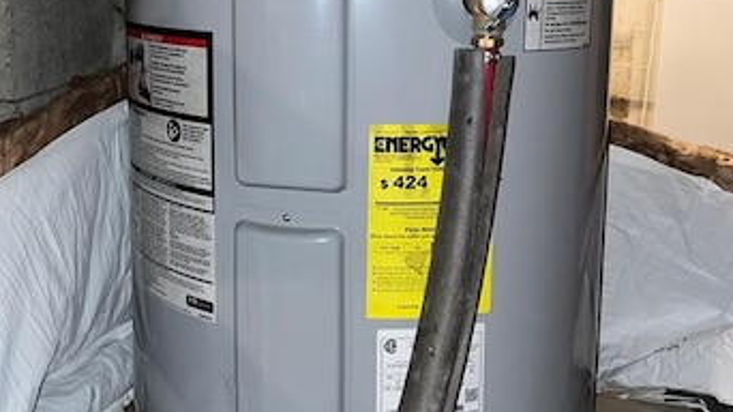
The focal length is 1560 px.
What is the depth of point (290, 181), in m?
1.495
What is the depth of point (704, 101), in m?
3.172
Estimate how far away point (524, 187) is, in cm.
151.2
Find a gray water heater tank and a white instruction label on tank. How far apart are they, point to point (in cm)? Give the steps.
Gray water heater tank: pixel (354, 168), depth ≈ 147.9 cm
White instruction label on tank: pixel (172, 166), depth ≈ 156.6 cm
Gap in the image plane ≈ 17.8 cm
Depth gap = 156.6 − 147.9 = 8.7 cm
Straight-line distance = √(gap in the image plane² + depth gap²) = √(17.8² + 8.7²) = 19.8 cm
